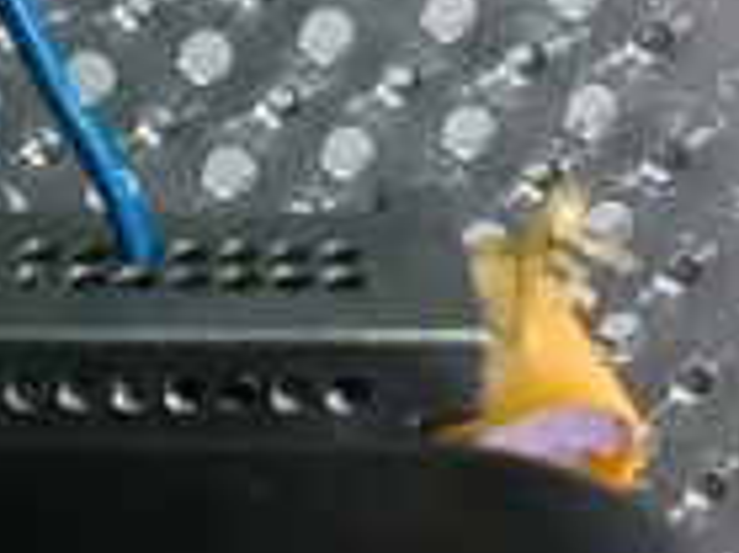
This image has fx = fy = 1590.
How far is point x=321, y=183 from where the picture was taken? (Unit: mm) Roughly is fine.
267 millimetres

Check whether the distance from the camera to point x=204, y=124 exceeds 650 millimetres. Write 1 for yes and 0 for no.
0

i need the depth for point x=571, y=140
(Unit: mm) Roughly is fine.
265 millimetres

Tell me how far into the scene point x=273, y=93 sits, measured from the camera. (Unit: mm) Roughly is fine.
261 millimetres

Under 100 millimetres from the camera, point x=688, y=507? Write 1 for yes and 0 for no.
0

